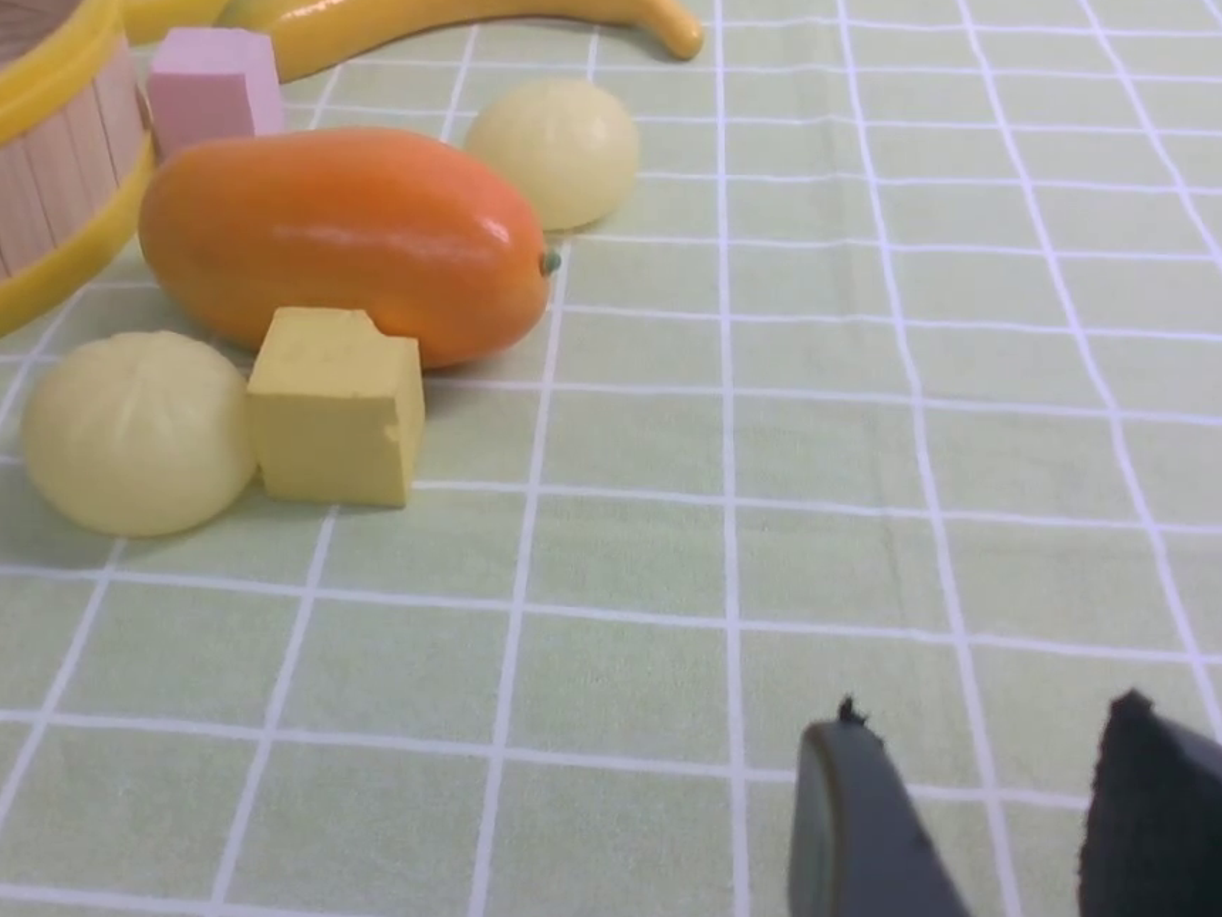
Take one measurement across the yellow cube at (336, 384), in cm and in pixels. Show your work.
Actual size: about 4.5 cm
Endpoints: (330, 501), (341, 310)
Size in the image = sqrt((341 - 330)^2 + (501 - 310)^2) = 191 px
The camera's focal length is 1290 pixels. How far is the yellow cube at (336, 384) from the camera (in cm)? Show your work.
Depth = focal length * actual size / size in the image = 1290 * 4.5 / 191 = 30.4 cm
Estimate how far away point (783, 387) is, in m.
0.333
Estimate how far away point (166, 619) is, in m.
0.284
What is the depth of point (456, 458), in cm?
31.9
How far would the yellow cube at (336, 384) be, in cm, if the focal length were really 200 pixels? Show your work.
Depth = focal length * actual size / size in the image = 200 * 4.5 / 191 = 4.7 cm
